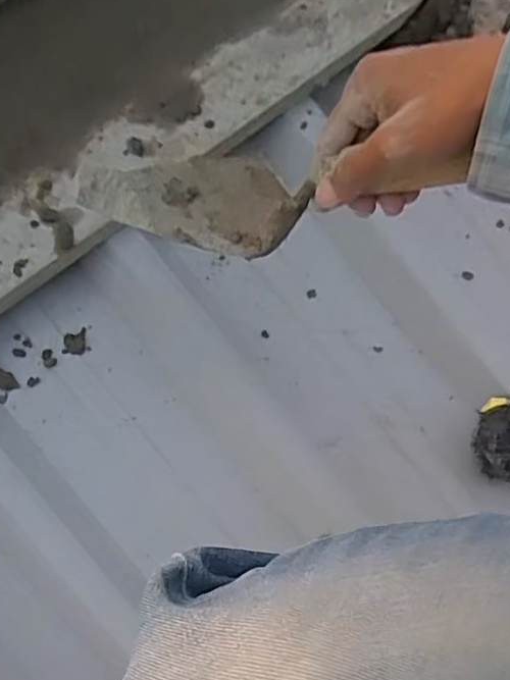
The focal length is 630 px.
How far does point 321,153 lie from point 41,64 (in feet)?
0.98

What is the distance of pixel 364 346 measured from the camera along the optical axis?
0.66 metres

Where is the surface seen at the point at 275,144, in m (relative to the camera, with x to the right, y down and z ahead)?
(0.018, -0.175, 0.686)

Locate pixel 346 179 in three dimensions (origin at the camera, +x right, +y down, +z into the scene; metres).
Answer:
(0.054, -0.088, 0.424)

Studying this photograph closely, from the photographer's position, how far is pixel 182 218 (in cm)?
45.8

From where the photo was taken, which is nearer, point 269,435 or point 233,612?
point 233,612

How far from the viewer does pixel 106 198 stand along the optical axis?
1.455ft

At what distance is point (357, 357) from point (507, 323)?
17.3 centimetres

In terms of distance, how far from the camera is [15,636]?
49.3cm

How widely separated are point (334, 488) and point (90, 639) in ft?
0.87

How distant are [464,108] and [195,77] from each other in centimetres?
31.4

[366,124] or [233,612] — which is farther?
[366,124]

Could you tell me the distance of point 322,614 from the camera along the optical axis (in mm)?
182

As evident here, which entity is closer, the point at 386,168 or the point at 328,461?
the point at 386,168

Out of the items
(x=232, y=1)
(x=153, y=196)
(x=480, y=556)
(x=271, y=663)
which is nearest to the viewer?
(x=271, y=663)

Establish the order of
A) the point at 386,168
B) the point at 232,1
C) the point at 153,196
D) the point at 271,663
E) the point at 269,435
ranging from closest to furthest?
the point at 271,663, the point at 386,168, the point at 153,196, the point at 269,435, the point at 232,1

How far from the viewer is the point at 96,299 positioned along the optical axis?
1.995 feet

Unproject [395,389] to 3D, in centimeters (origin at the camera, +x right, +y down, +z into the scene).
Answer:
(13.9, 5.6, 64.8)

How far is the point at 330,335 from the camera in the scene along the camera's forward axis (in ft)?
2.13

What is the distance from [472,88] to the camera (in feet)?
1.28

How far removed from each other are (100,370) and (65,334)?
4.4 centimetres

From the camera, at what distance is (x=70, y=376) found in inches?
22.95
